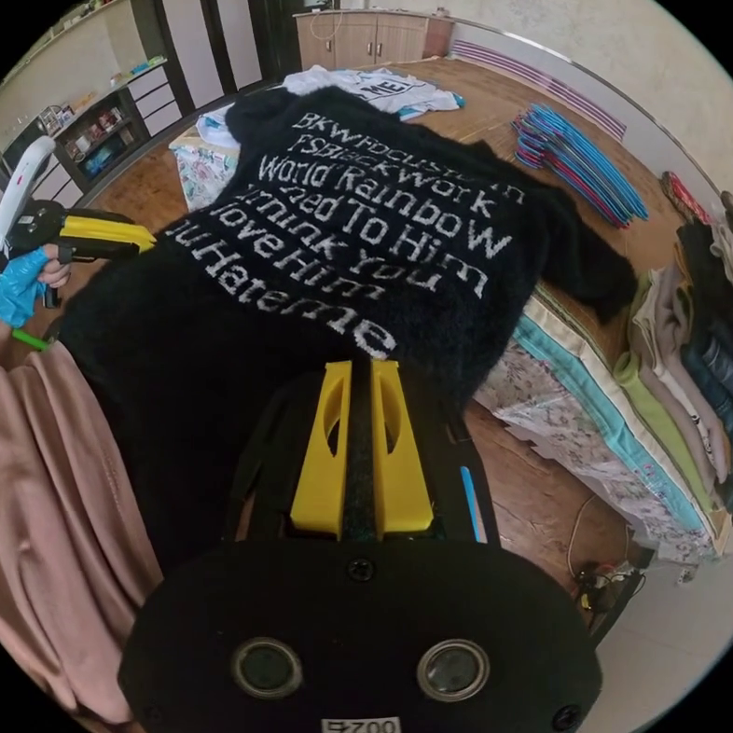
[request] Figure out whether the surface at (519, 400) or the surface at (246, 400) is nearer the camera.
[reply] surface at (246, 400)
[request] Figure out whether the surface at (186, 172) or the surface at (513, 273) is nearer the camera.
[reply] surface at (513, 273)
[request] Figure out whether the surface at (440, 357) or the surface at (357, 205) is nearer the camera.
[reply] surface at (440, 357)
[request] The surface at (537, 371) is how far from the camera? In mm, please. Roughly is fine.
[reply] 443
[request] Kindly provide the distance between the surface at (357, 205) and the surface at (186, 172). In mm, please. Roughly is fine.
[reply] 829
